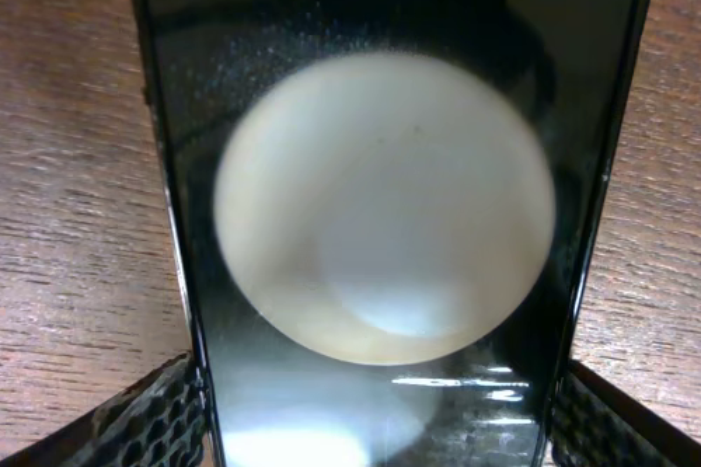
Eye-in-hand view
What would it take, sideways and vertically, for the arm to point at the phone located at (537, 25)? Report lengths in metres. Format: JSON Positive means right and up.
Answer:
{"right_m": 0.02, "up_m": 0.07}
